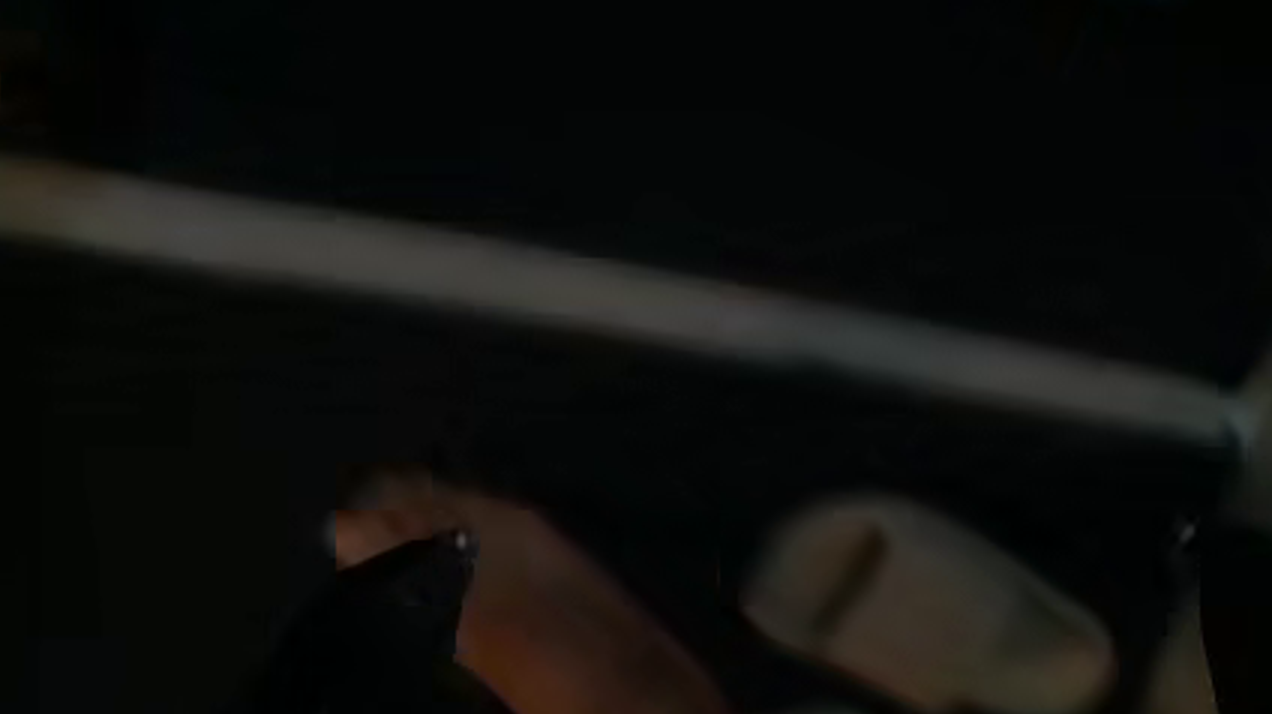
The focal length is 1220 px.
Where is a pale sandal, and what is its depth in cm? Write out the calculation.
Pixel: (919, 622)
Edges: (892, 706), (978, 534)
Size in pixels = √((978 − 892)² + (706 − 534)²) = 192 px
True size ≈ 9.9 cm
Distance from the camera = focal length × true size / size in pixels = 1220 × 9.9 / 192 = 62.9 cm
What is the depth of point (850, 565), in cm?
61.7
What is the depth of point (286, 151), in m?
0.522
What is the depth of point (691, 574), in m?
0.615
